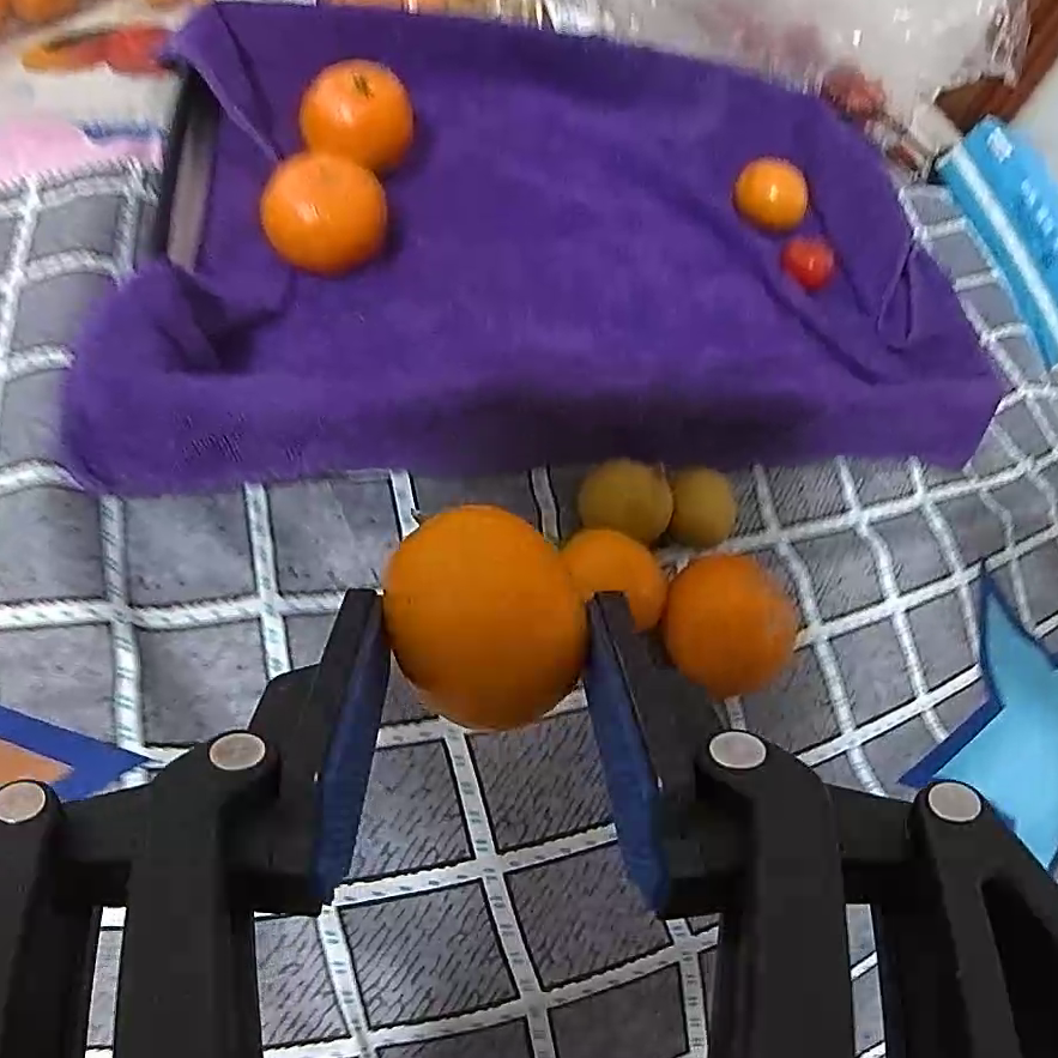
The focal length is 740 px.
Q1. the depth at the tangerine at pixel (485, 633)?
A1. Approximately 10.1 cm

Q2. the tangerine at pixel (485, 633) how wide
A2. Approximately 3.0 cm

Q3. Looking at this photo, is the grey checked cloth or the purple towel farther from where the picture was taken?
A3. The purple towel

